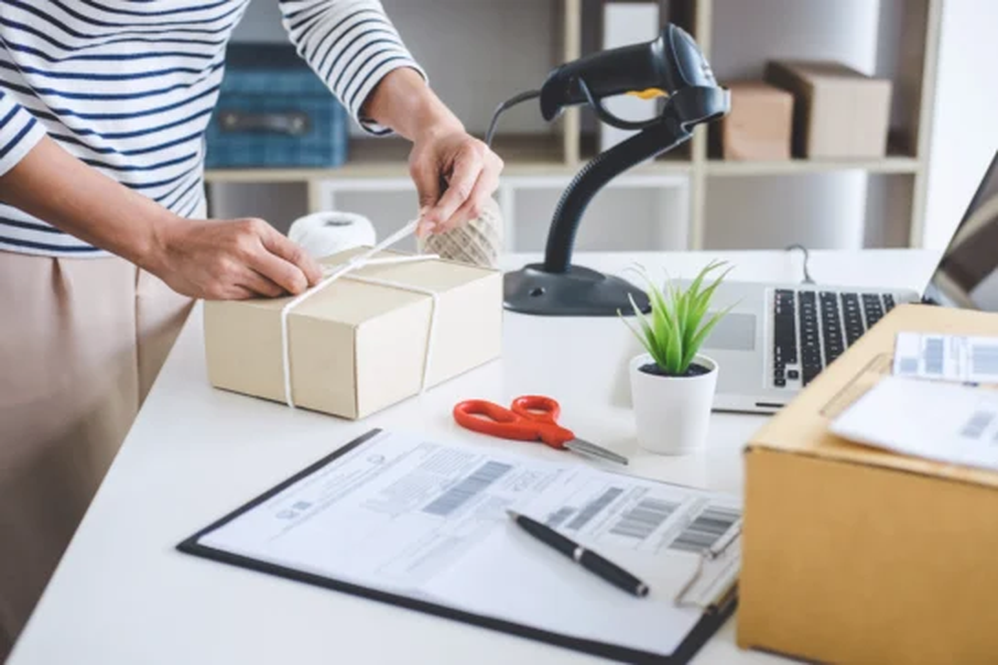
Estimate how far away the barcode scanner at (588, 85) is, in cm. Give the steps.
Edges: (608, 49), (608, 316)
Actual span parallel to the image plane: about 28.7 cm
Span in the image = 316 - 49 = 267 px
Focal length: about 1120 px
Distance from the camera = focal length * actual span / span in the image = 1120 * 28.7 / 267 = 120.4 cm
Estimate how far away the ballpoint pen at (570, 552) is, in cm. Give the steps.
Edges: (508, 511), (648, 594)
Actual span parallel to the image plane: about 9.6 cm
Span in the image = sqrt((648 - 508)^2 + (594 - 511)^2) = 163 px
Distance from the camera = focal length * actual span / span in the image = 1120 * 9.6 / 163 = 66.0 cm
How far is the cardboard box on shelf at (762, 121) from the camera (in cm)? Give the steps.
Edges: (757, 81), (757, 160)
Actual span parallel to the image plane: about 17.2 cm
Span in the image = 160 - 81 = 79 px
Distance from the camera = focal length * actual span / span in the image = 1120 * 17.2 / 79 = 243.8 cm
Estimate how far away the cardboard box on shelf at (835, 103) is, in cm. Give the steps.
Edges: (767, 82), (890, 82)
Actual span parallel to the image plane: about 26.7 cm
Span in the image = 890 - 767 = 123 px
Distance from the camera = focal length * actual span / span in the image = 1120 * 26.7 / 123 = 243.1 cm
